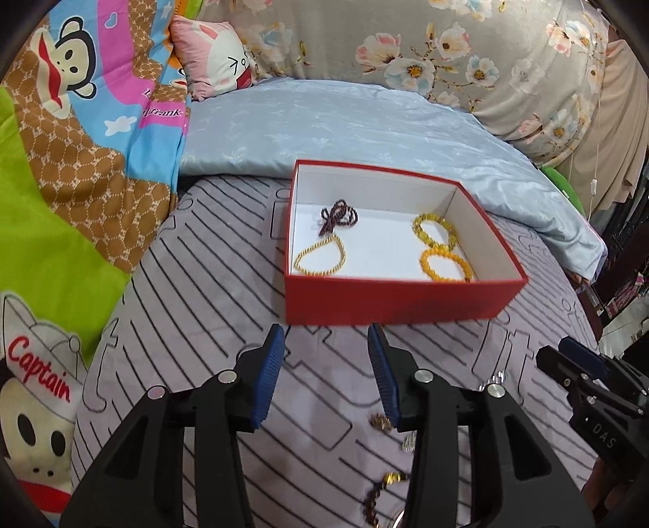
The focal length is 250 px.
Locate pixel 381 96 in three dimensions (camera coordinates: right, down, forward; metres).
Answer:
(0.224, -0.654, 0.802)

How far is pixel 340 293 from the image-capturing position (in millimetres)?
170

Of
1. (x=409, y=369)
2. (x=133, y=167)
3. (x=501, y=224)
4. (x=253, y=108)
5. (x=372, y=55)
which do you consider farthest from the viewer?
(x=372, y=55)

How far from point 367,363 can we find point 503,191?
457 millimetres

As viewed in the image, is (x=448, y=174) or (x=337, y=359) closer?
(x=337, y=359)

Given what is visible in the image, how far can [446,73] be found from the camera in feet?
2.444

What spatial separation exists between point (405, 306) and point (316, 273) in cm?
9.3

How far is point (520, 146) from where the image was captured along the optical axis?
0.840 meters

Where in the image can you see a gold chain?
[321,258]

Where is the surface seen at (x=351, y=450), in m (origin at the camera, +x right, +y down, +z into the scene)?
(0.019, 0.132, 0.140)

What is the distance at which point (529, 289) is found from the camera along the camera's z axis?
0.263 metres

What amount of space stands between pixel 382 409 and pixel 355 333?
0.225 ft

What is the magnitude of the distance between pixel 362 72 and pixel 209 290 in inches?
41.70

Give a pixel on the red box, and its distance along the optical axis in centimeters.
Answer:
(402, 303), 18.4 centimeters

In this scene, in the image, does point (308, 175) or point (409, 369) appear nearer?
point (409, 369)

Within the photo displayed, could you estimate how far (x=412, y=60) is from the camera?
733mm

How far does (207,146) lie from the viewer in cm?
34.5

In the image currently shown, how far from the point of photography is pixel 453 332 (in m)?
0.212

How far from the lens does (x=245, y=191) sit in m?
0.326
